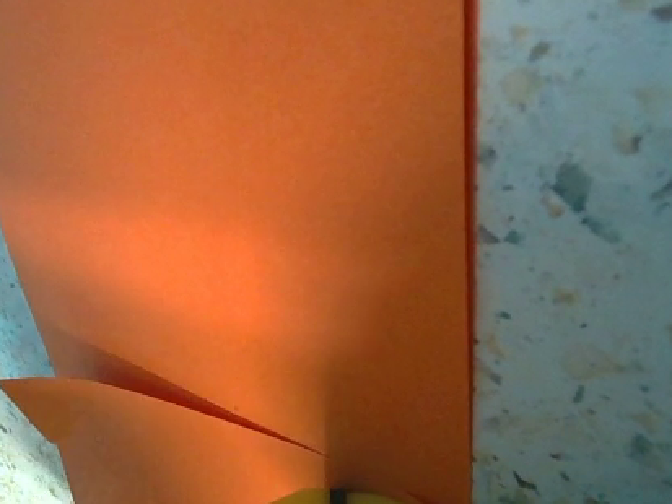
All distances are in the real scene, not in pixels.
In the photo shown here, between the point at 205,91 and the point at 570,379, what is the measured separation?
5.3 centimetres

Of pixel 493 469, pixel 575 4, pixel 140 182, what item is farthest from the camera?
pixel 140 182

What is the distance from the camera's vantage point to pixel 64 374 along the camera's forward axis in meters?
0.138

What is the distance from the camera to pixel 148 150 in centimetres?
8.9

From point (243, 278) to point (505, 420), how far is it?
39mm

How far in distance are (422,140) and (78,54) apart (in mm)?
56

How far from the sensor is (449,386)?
7.1 cm

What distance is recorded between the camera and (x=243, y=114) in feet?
0.248

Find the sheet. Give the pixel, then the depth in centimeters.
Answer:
(235,134), 7.8 centimeters

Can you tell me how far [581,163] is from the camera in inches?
2.11

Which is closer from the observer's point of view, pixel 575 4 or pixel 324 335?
pixel 575 4

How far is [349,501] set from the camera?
0.269ft

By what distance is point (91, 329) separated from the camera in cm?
12.1

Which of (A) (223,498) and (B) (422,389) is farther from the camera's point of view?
(A) (223,498)

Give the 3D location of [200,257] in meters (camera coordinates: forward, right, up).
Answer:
(0.091, -0.019, -0.001)

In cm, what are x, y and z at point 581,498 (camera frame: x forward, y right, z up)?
(6.6, 2.6, -2.6)

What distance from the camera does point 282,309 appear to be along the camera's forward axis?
8.4cm

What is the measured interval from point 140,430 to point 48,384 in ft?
0.084
